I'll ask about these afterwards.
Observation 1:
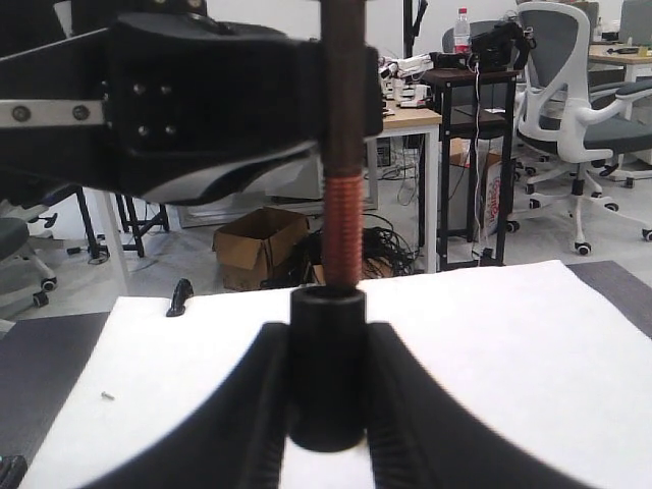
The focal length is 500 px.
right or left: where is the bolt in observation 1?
Left.
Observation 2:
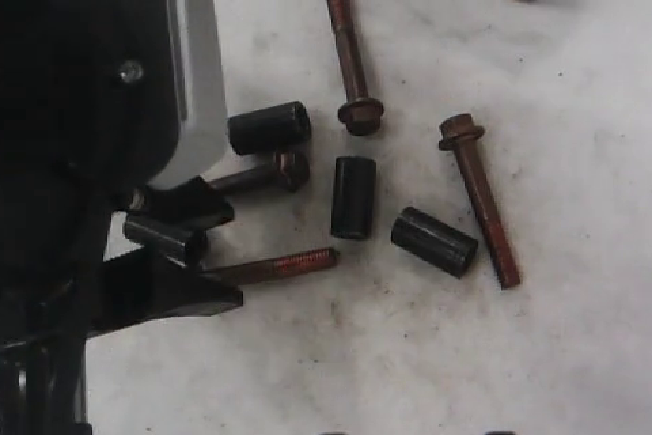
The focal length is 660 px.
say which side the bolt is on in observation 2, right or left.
Right.
